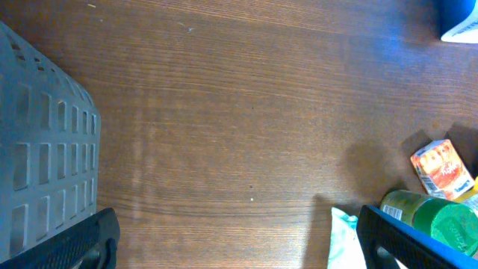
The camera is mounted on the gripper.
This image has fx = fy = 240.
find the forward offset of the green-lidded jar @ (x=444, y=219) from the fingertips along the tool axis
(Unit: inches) 5.1 inches along the approach axis.
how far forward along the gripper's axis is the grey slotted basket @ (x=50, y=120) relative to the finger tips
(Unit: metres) The grey slotted basket @ (x=50, y=120): 0.097 metres.
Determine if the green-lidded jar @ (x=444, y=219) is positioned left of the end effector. no
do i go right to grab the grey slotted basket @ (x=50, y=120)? no
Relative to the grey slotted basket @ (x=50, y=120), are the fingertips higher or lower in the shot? The fingertips are lower in the shot.
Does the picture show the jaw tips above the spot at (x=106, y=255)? Yes.
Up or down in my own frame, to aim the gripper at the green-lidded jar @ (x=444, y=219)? The gripper should go down.
